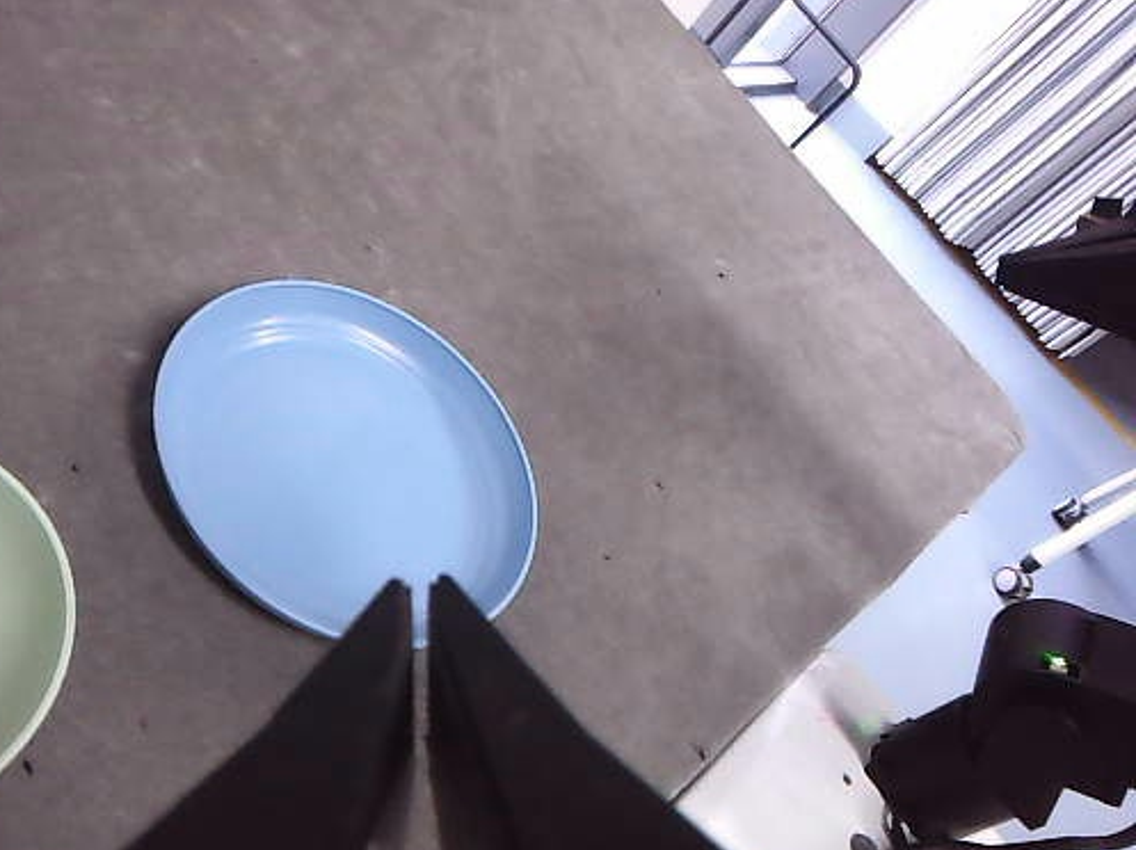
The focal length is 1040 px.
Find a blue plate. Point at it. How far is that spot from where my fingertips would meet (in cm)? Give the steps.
Where the fingertips would meet: at (430, 609), depth ≈ 12.3 cm
Blue plate: at (341, 455), depth ≈ 50.5 cm
Forward = object depth - fingertip depth = 50.5 - 12.3 = 38.2 cm
Right of the fingertips ≈ -4.0 cm
Down from the fingertips ≈ 1.7 cm
Distance = sqrt(forward^2 + right^2 + down^2) = sqrt(38.2^2 + (-4.0)^2 + 1.7^2) = 38.4 cm
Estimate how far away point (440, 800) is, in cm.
11.4
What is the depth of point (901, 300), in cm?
97.1
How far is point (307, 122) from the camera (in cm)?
66.9
